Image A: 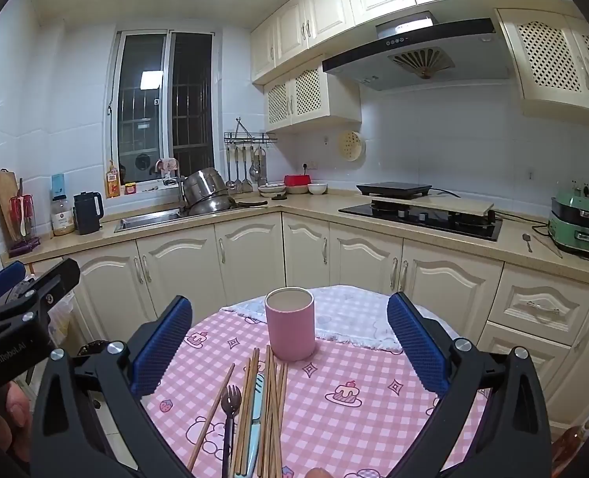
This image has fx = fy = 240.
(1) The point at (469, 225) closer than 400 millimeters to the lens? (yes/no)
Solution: no
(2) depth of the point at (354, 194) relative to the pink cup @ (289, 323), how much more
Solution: About 1344 millimeters.
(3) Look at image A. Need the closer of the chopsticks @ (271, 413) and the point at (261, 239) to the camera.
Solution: The chopsticks @ (271, 413) is closest.
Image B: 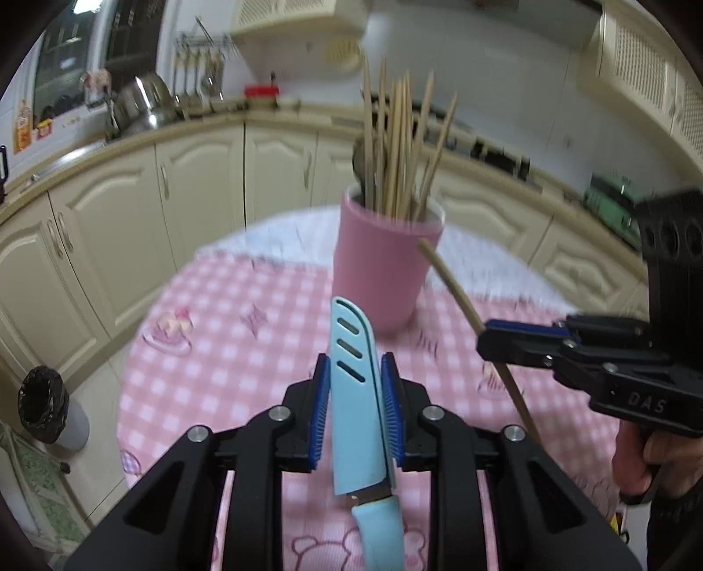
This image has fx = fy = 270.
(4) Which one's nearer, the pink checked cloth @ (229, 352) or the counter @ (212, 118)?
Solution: The pink checked cloth is the nearer one.
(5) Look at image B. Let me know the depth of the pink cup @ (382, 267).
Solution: Around 193 millimeters.
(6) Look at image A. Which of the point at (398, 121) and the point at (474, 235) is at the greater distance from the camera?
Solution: The point at (398, 121), I'd say.
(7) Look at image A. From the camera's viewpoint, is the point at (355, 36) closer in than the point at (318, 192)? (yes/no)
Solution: yes
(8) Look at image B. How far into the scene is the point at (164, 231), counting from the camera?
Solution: About 862 millimeters.
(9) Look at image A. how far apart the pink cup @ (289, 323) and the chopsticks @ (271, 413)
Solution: It comes to 145 millimeters.
